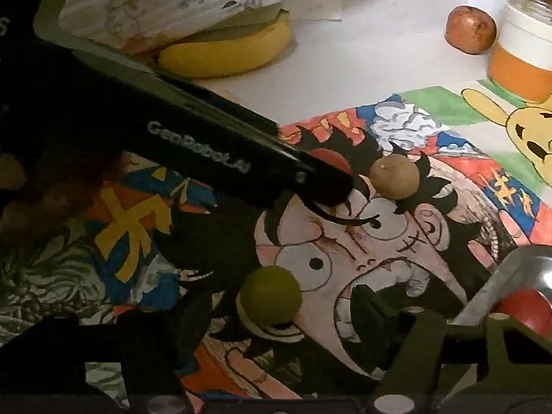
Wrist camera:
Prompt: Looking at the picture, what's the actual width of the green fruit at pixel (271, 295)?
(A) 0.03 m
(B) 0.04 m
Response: (A)

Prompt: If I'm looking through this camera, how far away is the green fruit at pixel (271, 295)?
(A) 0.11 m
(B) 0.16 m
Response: (B)

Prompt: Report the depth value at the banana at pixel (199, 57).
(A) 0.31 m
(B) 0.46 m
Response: (A)

